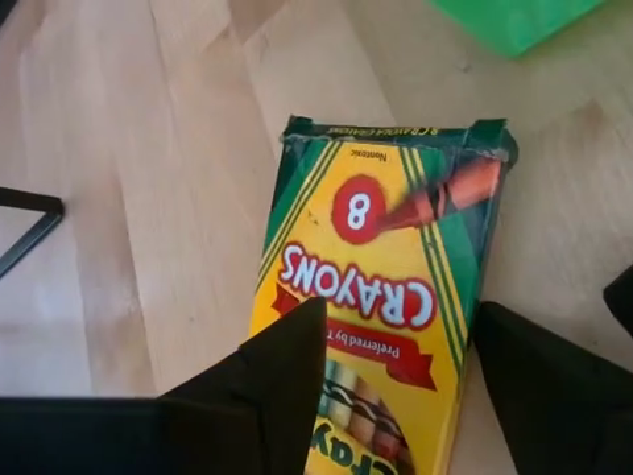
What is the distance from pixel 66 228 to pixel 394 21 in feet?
0.772

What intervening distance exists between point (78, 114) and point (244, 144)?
0.169 m

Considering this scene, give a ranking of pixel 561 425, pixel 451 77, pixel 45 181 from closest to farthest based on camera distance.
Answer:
pixel 561 425
pixel 451 77
pixel 45 181

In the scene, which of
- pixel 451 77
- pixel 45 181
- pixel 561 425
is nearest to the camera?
pixel 561 425

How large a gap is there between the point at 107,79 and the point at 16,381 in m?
0.199

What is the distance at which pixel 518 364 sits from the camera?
79 mm

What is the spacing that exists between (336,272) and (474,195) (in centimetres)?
4.2

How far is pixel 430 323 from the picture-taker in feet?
0.327

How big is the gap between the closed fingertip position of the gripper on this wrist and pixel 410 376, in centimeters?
1.5

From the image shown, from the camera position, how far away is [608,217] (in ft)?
0.313

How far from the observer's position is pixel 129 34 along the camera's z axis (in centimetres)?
26.7

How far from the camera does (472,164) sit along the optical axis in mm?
98

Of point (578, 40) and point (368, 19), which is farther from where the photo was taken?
point (368, 19)

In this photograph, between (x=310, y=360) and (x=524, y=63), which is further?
(x=524, y=63)

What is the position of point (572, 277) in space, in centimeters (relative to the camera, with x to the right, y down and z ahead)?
(6.3, 1.0, 9.8)

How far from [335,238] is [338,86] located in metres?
0.068

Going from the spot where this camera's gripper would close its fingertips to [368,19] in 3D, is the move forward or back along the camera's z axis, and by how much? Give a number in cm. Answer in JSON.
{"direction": "forward", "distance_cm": 4.5}

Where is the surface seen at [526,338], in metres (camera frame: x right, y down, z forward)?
(0.041, 0.020, 0.078)

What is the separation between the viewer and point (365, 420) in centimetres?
10.6

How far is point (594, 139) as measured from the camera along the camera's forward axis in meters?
0.100

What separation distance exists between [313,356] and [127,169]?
0.200 meters

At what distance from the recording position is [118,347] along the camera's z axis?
228 millimetres

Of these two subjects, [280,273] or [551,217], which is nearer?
[551,217]

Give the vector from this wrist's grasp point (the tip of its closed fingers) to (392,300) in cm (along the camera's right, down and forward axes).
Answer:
(-0.3, -0.5, -0.2)

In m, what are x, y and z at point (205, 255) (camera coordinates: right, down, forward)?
(-0.048, 0.008, 0.194)

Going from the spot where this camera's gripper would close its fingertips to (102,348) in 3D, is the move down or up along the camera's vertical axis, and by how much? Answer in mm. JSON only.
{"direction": "down", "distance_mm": 39}

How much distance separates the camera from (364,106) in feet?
0.485
